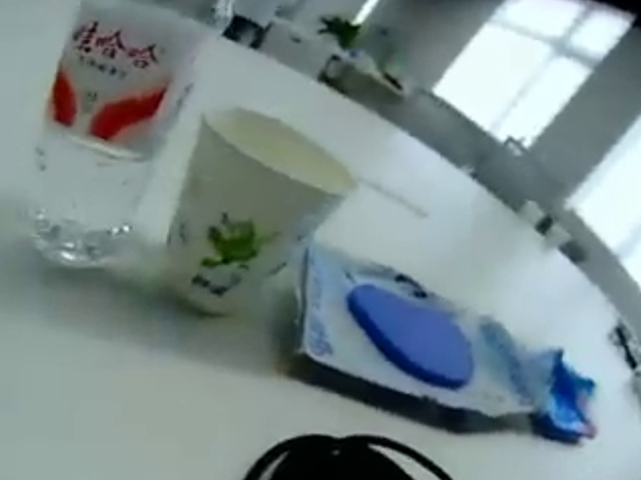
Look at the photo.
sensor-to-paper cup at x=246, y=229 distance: 164 mm.
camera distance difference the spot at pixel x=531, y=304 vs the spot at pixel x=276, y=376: 379 mm.
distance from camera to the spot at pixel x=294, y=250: 183 mm.
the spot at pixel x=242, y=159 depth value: 149 mm.
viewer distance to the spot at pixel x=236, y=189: 155 mm.
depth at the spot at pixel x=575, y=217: 2513 mm.
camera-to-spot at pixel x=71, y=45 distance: 121 mm.
